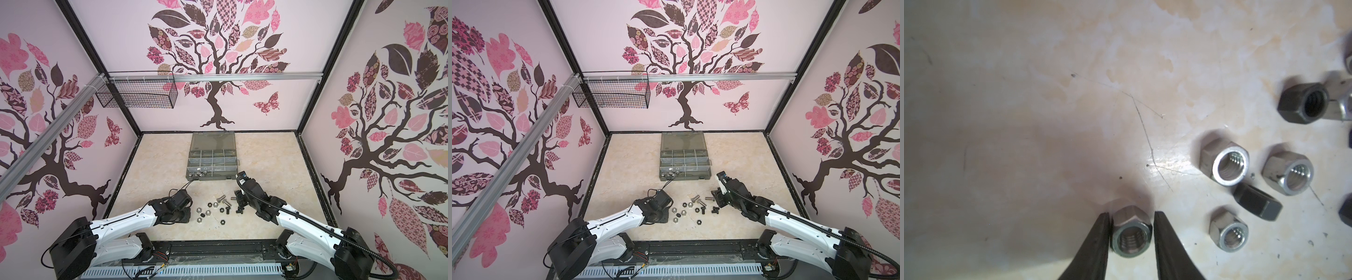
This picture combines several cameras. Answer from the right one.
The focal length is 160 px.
[request] How far back from the lens is the silver nut at x=1130, y=236? Give it in mm. Roughly is fine. Leave out the unit.
[reply] 98
[request] Tell me how far into the scene pixel x=1072, y=79 sits, measured from the camera. Give it in mm. Roughly is fine. Leave out the unit.
[reply] 81
[request] Where along the depth axis is pixel x=1197, y=114, counting from the camera? Give it in mm. Roughly is fine. Leave out the unit.
[reply] 95
[request] What's the distance to pixel x=1122, y=136 from the camera position? Give it in mm. Roughly is fine. Leave out the unit.
[reply] 90
[request] what's the real distance pixel x=1259, y=138 to the silver nut at x=1130, y=236
Give it in mm. Roughly is fine. Leave out the unit.
[reply] 104
[request] How much more distant than pixel x=1285, y=103 is pixel x=1276, y=251? Give it in mm. Roughly is fine. Leave out the unit.
[reply] 29
[request] What's the z-distance of pixel x=1036, y=31 from the camera? Give it in mm. Roughly is fine. Leave out the unit.
[reply] 75
